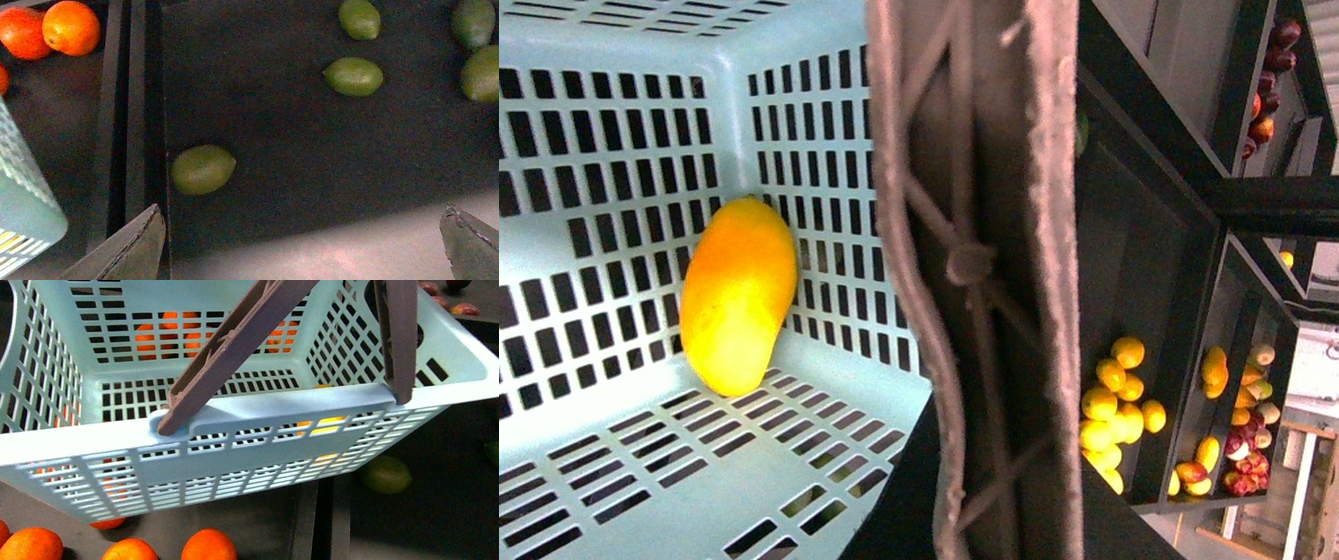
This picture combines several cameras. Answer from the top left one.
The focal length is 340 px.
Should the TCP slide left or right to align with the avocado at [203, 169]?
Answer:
left
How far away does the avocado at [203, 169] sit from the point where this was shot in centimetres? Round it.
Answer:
43 cm
